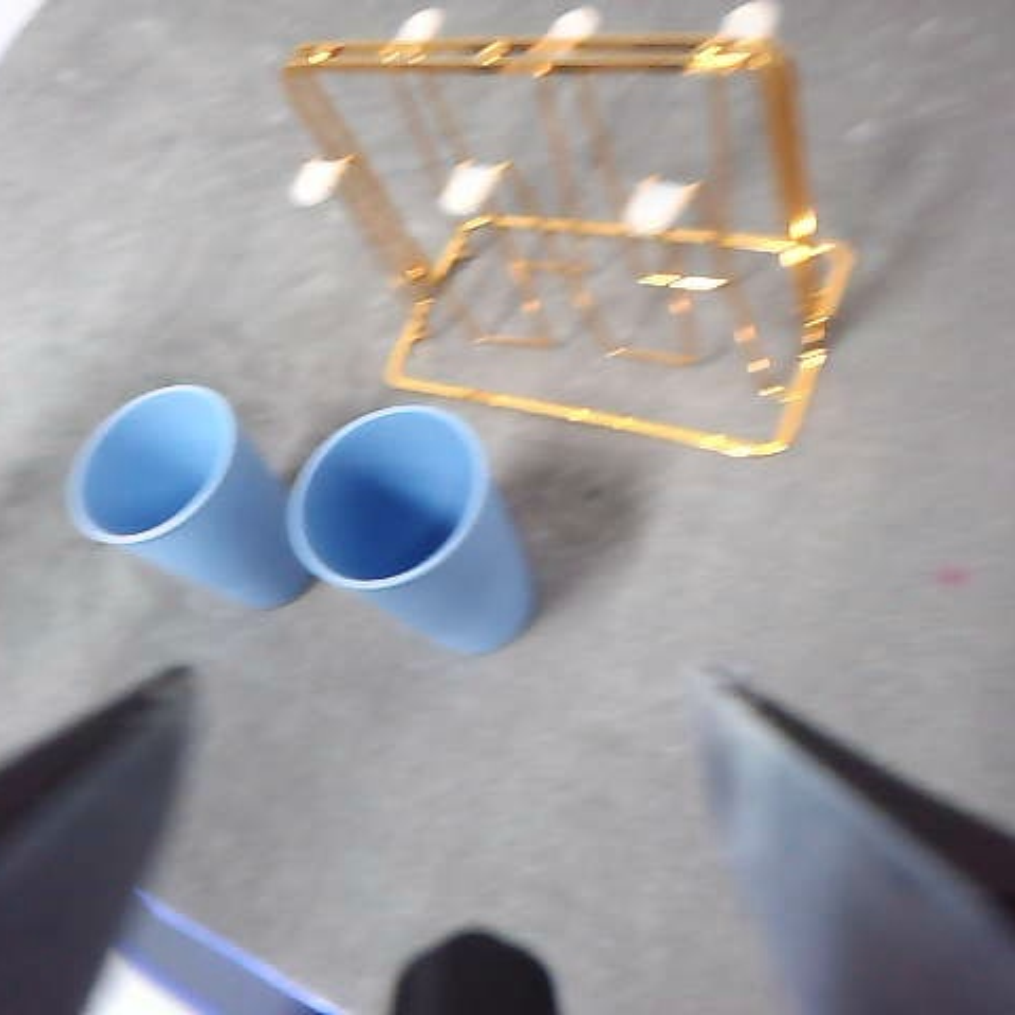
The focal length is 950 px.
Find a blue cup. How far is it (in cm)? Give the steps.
Location: (396, 512)
Edges: (314, 456), (529, 575)
Size in the image = √((529 − 314)² + (575 − 456)²) = 246 px
True size ≈ 10.9 cm
Depth = focal length × true size ÷ size in the image = 950 × 10.9 ÷ 246 = 42.1 cm
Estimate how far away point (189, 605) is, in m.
0.521
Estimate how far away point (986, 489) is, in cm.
39.9
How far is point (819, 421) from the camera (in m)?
0.441
